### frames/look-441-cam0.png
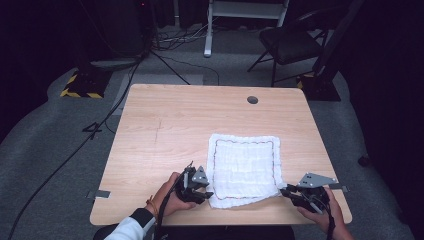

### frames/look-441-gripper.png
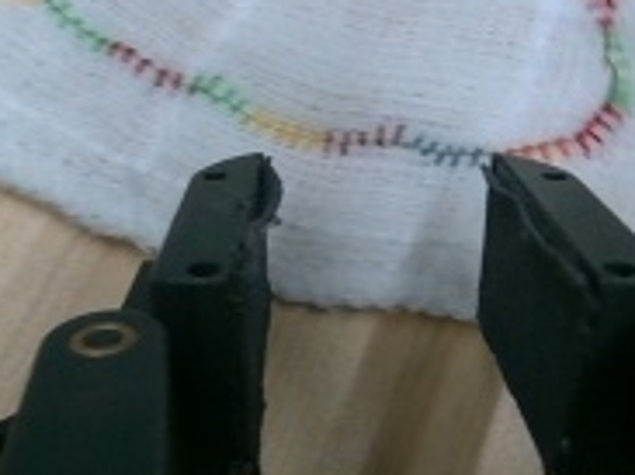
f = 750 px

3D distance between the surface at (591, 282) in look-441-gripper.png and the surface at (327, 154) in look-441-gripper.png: 57 mm.
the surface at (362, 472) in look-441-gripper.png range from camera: 104 mm.
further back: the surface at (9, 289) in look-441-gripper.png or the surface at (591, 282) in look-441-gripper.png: The surface at (9, 289) in look-441-gripper.png.
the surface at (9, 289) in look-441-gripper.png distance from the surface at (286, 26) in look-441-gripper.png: 61 mm.
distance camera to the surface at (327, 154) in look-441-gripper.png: 120 mm.
